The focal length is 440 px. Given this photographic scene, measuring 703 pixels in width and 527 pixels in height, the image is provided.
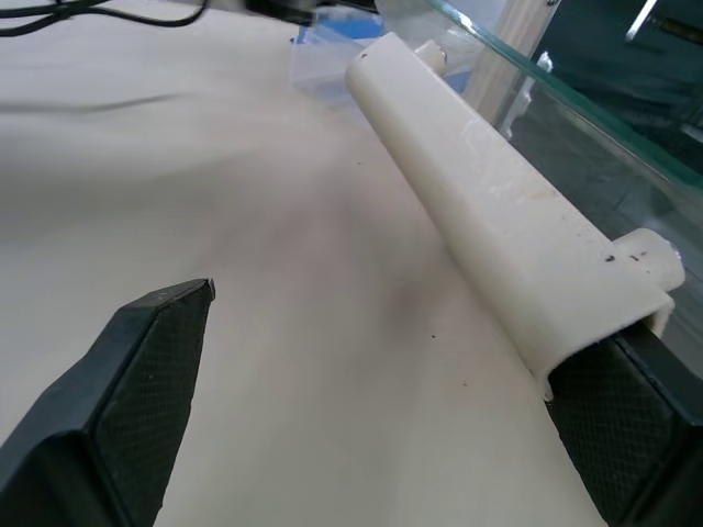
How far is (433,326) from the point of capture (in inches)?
9.49

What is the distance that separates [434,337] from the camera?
23.6cm

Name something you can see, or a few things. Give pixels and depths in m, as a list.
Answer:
- long white bar handle [494,237]: 0.084 m

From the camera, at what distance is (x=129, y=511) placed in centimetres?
6.3

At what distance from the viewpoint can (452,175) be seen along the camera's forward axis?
10.0 centimetres

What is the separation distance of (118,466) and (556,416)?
7.3 cm

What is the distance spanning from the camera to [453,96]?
11.7cm

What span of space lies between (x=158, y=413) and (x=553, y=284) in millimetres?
70

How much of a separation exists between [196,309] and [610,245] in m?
0.080

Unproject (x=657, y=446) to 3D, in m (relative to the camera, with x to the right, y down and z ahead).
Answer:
(0.043, 0.025, 0.059)

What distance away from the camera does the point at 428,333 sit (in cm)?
23.7

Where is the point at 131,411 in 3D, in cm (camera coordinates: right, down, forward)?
(-3.1, 2.2, 6.3)

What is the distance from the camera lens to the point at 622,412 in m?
0.064

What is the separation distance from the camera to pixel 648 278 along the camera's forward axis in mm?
71
